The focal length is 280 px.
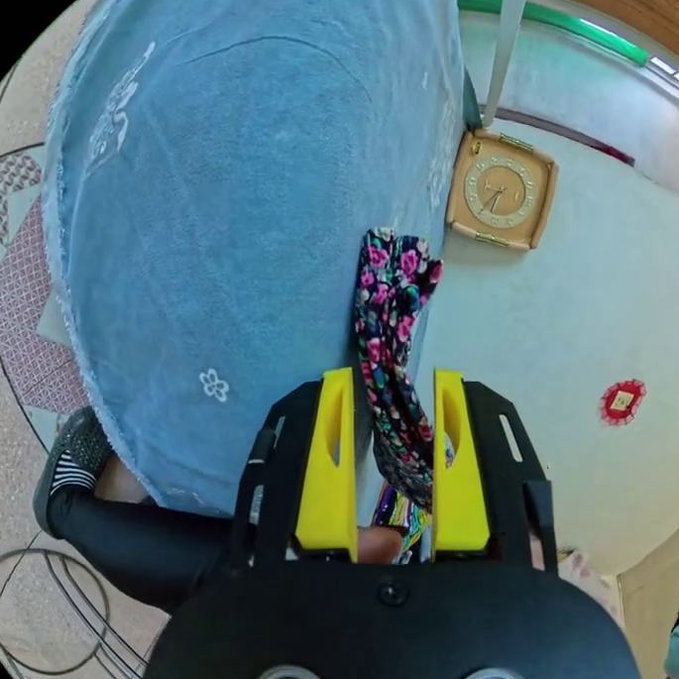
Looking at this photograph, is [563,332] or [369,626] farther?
[563,332]

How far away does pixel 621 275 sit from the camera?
2.305 ft

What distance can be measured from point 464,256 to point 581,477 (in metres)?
1.35

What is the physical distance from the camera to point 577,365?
890mm

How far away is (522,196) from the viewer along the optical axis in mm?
744

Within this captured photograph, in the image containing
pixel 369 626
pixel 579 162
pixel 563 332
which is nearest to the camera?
pixel 369 626

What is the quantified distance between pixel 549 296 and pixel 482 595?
45.34 inches

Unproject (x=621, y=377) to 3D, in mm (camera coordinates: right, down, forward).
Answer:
(1228, 114, 806)

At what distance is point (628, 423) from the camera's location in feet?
2.71

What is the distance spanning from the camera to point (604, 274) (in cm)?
73.9

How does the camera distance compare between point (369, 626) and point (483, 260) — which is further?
point (483, 260)

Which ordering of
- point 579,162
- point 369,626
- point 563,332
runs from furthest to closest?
point 563,332 > point 579,162 > point 369,626

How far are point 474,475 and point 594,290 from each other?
3.917ft

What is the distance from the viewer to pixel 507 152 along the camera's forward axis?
69.2 centimetres

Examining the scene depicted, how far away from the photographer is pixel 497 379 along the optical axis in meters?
1.05

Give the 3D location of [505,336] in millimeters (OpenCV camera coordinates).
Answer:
(653, -30, 984)

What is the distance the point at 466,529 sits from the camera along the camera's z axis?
0.173 ft

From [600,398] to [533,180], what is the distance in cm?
98.7

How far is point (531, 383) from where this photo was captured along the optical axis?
995 millimetres

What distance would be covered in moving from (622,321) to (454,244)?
0.78 m

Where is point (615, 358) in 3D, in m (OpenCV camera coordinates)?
(1.156, 0.029, 0.802)

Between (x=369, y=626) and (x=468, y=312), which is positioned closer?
(x=369, y=626)

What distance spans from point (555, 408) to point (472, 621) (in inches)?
53.70
